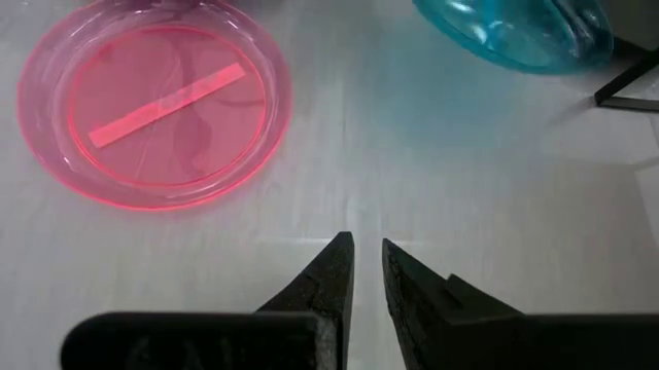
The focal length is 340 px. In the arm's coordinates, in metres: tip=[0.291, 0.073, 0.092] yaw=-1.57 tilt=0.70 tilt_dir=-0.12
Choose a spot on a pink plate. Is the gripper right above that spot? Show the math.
Pink plate: pixel (154, 103)
Spot straight below the gripper: (332, 271)
Offset right in the image ≈ -0.118 m
Offset up in the image ≈ 0.104 m
Image right, in the arm's axes = (cos(yaw), sin(yaw)) = (cos(-1.57), sin(-1.57)) = (0.001, -1.000)
Image up, in the arm's axes = (-sin(yaw), cos(yaw)) = (1.000, 0.001)
Move = offset right · image right + offset up · image up = -0.118 · (0.001, -1.000) + 0.104 · (1.000, 0.001) = (0.104, 0.118) m
Target = tip + move = (0.291, 0.073) + (0.104, 0.118) = (0.395, 0.191) m
Length of the move = √(0.104² + 0.118²) = 0.157 m
Lined up (within 0.02 m)? 0.157 ≥ 0.02, so no
